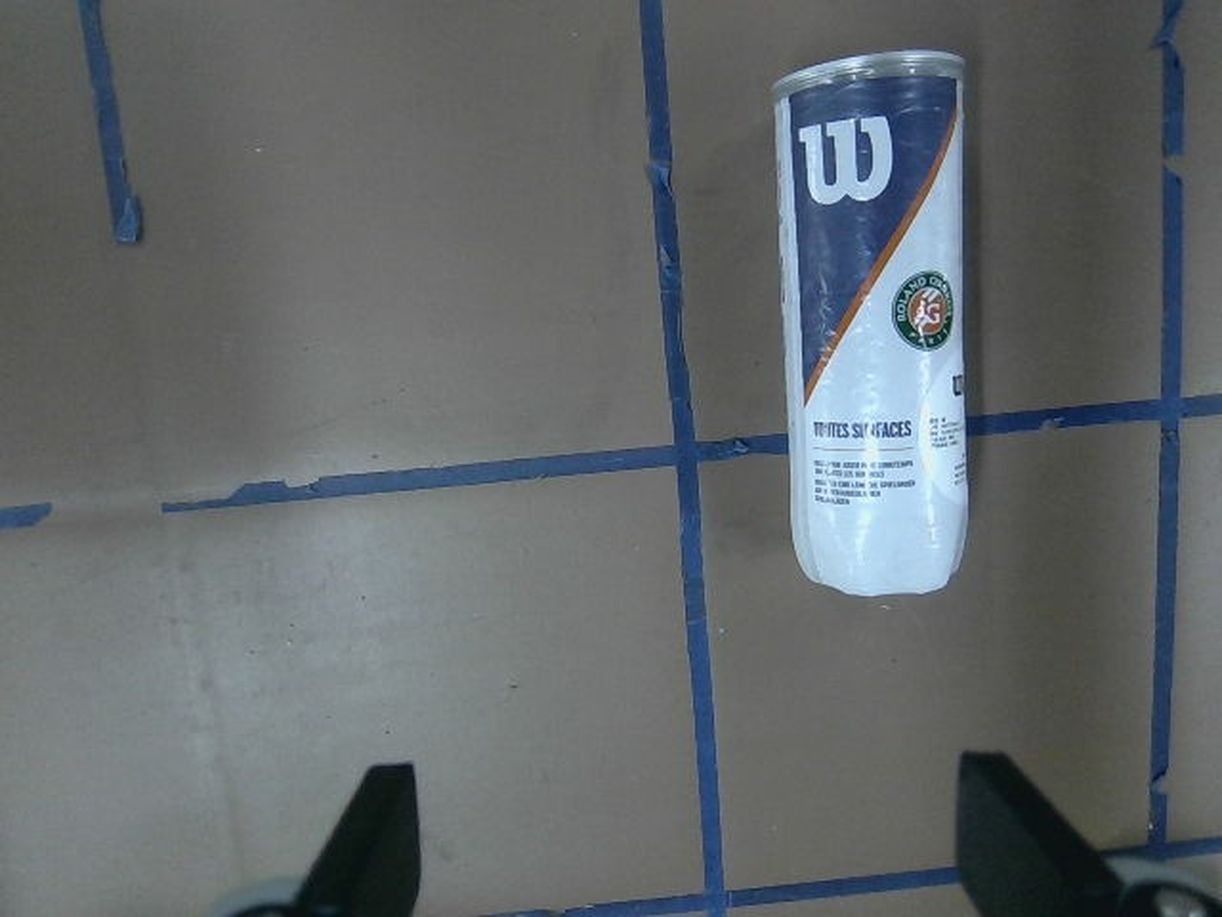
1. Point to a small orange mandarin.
I don't see the small orange mandarin anywhere in the frame.
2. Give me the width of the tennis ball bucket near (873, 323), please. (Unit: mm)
71 mm
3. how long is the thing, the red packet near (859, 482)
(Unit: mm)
I can't answer that: there isn't a red packet in the photo.
